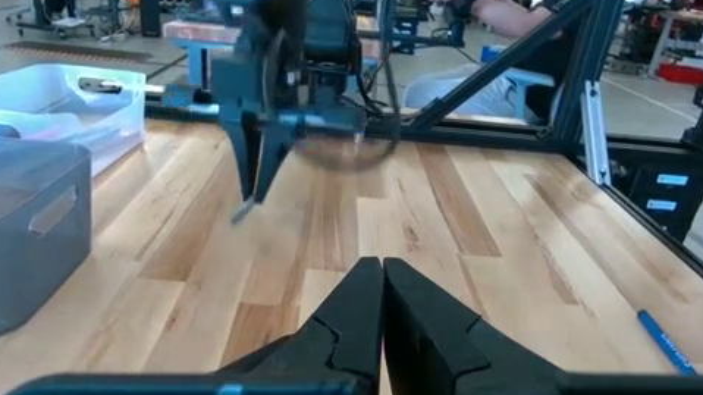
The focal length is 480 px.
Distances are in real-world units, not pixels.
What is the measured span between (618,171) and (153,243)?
656 millimetres

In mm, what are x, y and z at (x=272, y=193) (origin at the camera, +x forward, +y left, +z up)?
(510, 85, 5)

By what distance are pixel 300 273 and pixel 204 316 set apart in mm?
85

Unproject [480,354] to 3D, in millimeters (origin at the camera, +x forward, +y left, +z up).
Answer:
(64, -17, -21)

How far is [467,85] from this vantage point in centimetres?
67.8

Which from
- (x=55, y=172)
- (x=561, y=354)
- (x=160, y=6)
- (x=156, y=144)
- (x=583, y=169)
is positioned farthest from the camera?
(x=160, y=6)

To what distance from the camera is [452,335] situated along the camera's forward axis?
2.75 inches

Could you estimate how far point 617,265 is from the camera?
44.3cm

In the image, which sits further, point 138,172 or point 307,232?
point 138,172

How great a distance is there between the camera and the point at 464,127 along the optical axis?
2.402ft

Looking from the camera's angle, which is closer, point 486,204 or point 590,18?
point 486,204

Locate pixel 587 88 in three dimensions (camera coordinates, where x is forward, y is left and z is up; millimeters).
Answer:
(663, -328, 151)

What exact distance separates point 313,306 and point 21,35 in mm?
5048

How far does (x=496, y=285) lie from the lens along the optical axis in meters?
0.394

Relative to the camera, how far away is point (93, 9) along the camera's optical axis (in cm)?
435.3

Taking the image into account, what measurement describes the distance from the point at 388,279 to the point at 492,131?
678mm

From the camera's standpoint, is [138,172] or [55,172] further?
[138,172]

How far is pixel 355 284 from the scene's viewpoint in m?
0.090

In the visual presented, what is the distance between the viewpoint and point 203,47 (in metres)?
1.649

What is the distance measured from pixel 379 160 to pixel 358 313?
21.90 inches

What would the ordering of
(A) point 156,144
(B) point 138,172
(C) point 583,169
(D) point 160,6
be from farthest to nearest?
1. (D) point 160,6
2. (C) point 583,169
3. (A) point 156,144
4. (B) point 138,172

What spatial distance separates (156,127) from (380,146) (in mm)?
317

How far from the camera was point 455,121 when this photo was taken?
0.743m
